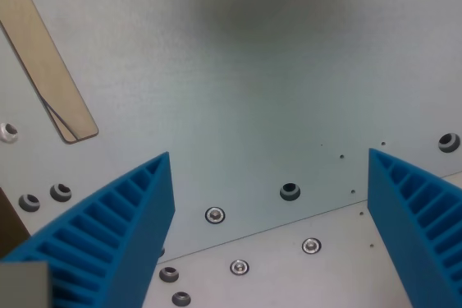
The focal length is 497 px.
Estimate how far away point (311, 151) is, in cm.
42.5
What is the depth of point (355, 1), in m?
0.37
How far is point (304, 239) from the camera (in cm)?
46.4
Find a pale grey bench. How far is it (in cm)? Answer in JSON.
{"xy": [271, 81], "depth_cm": 39.7}
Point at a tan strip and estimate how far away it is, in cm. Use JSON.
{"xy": [41, 64], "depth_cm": 38.7}
